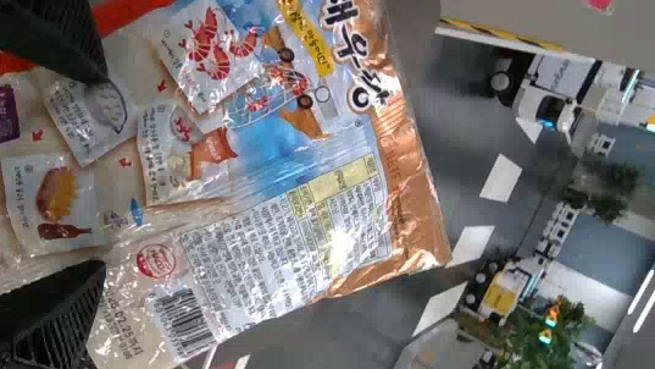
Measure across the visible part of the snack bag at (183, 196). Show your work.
Physical size ≈ 14.2 cm
Opposite edges: (111, 2), (235, 334)
Apparent size = √((235 − 111)² + (334 − 2)²) = 354 px
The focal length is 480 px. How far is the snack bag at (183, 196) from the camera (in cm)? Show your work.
Distance = focal length × physical size ÷ apparent size = 480 × 14.2 ÷ 354 = 19.3 cm
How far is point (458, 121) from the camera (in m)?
3.99
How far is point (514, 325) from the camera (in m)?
7.12
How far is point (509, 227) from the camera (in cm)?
727.8
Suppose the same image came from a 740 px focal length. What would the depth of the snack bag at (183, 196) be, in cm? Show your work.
Distance = focal length × physical size ÷ apparent size = 740 × 14.2 ÷ 354 = 29.7 cm
